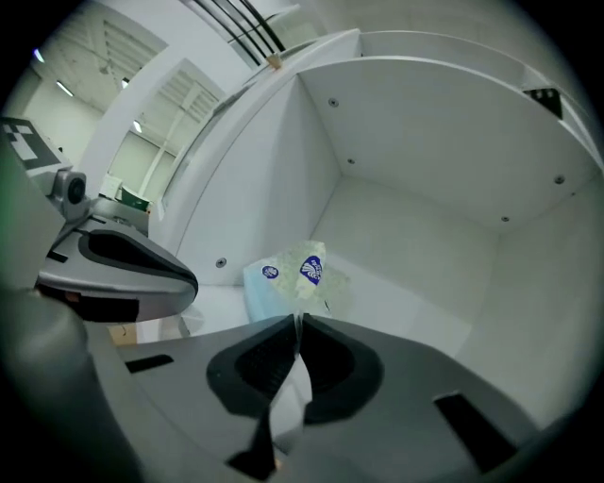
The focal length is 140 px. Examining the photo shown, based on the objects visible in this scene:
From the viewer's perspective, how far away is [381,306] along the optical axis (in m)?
0.217

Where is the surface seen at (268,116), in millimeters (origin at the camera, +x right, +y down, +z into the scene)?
(-39, -144, 129)

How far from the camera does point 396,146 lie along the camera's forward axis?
167 mm

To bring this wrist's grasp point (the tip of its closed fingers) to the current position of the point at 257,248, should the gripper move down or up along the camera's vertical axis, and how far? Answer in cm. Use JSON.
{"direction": "up", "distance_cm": 4.4}

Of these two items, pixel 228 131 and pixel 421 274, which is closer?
pixel 228 131

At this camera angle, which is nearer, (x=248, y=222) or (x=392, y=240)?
(x=248, y=222)

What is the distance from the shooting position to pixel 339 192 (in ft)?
1.012

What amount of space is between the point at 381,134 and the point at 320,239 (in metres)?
0.220

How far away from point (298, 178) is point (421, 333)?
0.330m

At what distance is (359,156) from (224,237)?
0.861 feet

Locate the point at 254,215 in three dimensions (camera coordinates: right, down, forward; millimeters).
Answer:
(-62, -35, 178)

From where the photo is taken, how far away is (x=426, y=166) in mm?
164

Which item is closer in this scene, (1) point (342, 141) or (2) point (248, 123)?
(2) point (248, 123)

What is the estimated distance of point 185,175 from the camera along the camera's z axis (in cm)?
12.5

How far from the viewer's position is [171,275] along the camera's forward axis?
0.073 meters

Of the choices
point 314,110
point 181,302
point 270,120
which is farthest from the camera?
point 314,110

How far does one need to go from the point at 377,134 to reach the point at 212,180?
8.94 inches

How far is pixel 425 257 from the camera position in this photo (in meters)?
0.203

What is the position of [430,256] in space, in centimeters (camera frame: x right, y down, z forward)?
(22.4, 2.4, 19.8)

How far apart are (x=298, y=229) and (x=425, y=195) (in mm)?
258

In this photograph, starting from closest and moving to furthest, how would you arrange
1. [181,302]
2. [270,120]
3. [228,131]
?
[181,302] → [228,131] → [270,120]

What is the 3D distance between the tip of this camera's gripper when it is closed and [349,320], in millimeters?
181

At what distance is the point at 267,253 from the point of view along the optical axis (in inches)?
8.87

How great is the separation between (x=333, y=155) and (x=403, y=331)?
0.353 m

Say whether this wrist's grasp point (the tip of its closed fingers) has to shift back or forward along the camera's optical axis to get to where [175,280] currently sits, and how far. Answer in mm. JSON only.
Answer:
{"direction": "back", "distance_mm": 34}

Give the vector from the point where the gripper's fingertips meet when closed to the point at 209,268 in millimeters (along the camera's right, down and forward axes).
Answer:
(-105, -22, 45)

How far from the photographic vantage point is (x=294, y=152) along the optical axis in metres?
0.184
